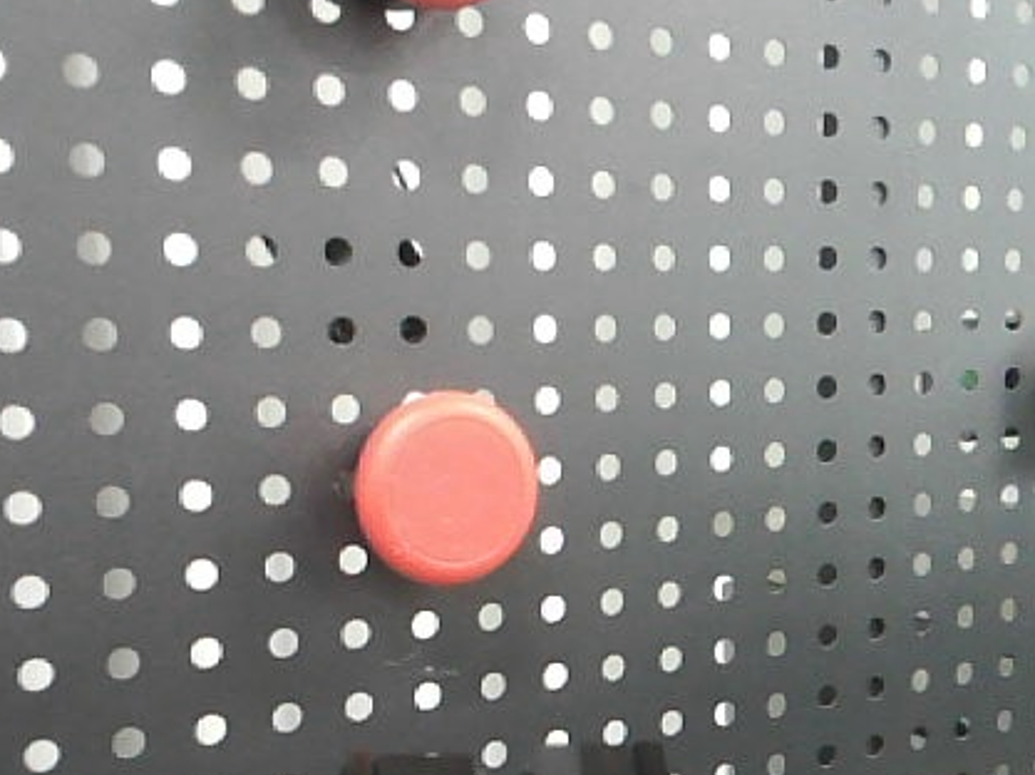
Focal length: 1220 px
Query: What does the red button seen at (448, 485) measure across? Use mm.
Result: approximately 38 millimeters
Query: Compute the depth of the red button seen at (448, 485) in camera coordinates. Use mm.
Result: approximately 249 millimeters
